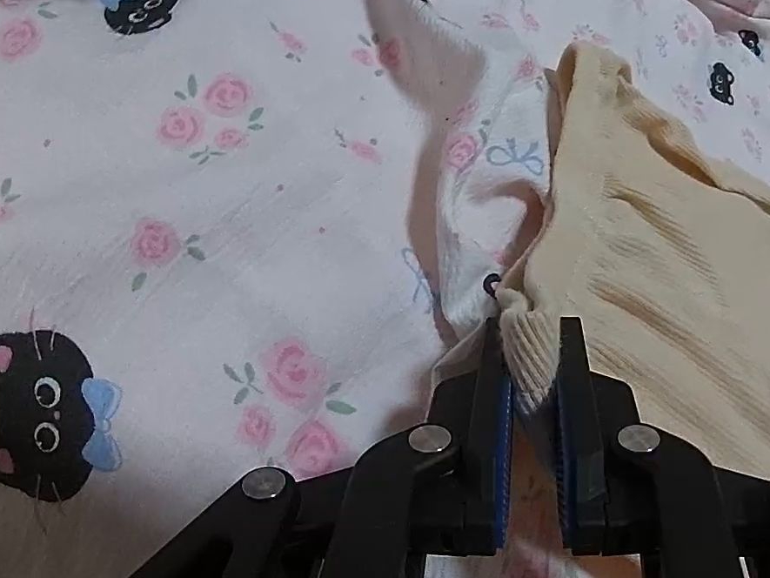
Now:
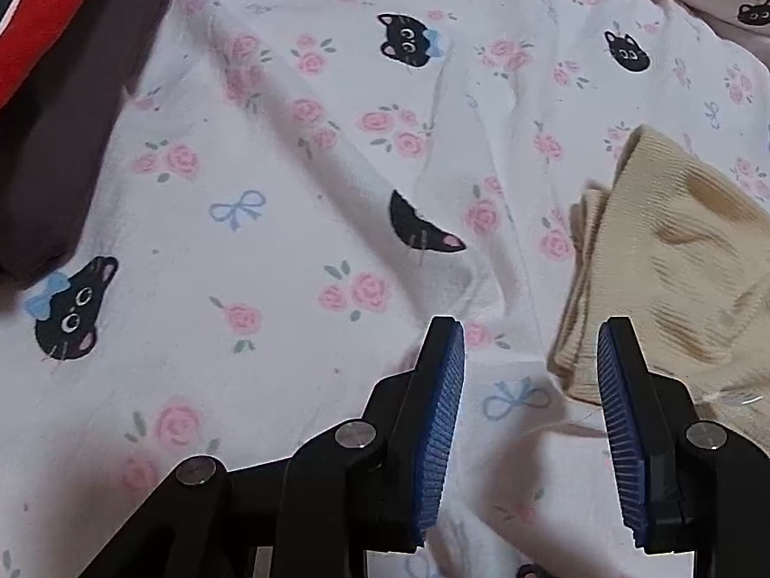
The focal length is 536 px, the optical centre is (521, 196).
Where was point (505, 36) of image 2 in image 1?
out of view
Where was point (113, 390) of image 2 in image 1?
[173, 59]
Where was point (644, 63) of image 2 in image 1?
out of view
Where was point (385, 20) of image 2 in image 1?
out of view
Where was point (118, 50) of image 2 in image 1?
out of view
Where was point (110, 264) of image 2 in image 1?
out of view
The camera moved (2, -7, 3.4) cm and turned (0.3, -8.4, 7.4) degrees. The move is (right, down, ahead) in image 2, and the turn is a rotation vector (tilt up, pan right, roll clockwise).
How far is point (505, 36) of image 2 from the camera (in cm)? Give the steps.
Same point in image 1: out of view, so can't triangulate
Depth ≈ 26.7 cm
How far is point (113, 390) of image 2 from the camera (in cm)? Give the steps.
Same point in image 1: (173, 59)
Lens distortion: too large to triangulate
Depth ≈ 9.3 cm
